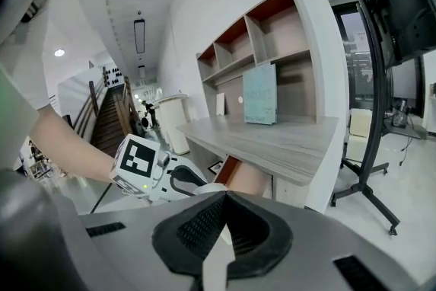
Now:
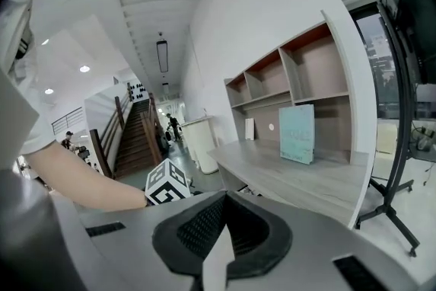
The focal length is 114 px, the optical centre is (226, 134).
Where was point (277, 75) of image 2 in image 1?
[246, 45]
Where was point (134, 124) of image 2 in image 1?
[108, 110]
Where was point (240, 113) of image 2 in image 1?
[212, 88]
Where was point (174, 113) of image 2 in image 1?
[151, 99]
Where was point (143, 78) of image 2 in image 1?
[119, 60]
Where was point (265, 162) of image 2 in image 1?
[228, 127]
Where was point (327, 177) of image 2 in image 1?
[289, 132]
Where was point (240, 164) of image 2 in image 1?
[204, 130]
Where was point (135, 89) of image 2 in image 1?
[111, 74]
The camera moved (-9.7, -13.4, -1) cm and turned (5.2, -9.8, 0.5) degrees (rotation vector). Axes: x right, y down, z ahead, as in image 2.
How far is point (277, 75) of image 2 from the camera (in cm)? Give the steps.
Same point in image 1: (246, 45)
Lens distortion: too large to triangulate
Depth by eye: about 65.7 cm
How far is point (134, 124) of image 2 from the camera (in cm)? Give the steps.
Same point in image 1: (108, 110)
Lens distortion: too large to triangulate
Depth by eye: about 370.8 cm
